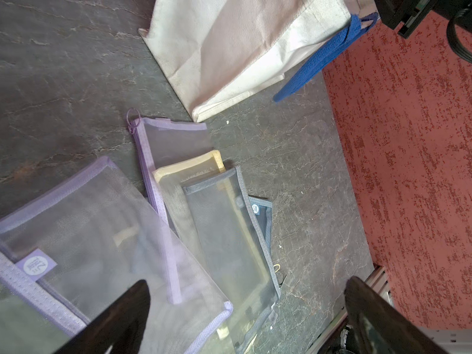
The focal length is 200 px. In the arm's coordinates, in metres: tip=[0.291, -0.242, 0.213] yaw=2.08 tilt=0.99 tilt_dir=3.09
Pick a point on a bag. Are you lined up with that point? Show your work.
Bag: pixel (225, 47)
Where the gripper would land if it went straight down: (144, 263)
Error right in the image ≈ 0.031 m
Error up in the image ≈ 0.243 m
Image right, in the arm's axes = (cos(yaw), sin(yaw)) = (cos(2.08), sin(2.08)) = (-0.487, 0.873)
Image up, in the arm's axes = (-sin(yaw), cos(yaw)) = (-0.873, -0.487)
Move = error right × image right + error up × image up = 0.031 × (-0.487, 0.873) + 0.243 × (-0.873, -0.487) = (-0.227, -0.091) m
Goal = tip + move = (0.291, -0.242) + (-0.227, -0.091) = (0.064, -0.333) m
Distance to move = √((-0.227)² + (-0.091)²) = 0.245 m
Lined up (within 0.02 m)? 0.245 ≥ 0.02, so no
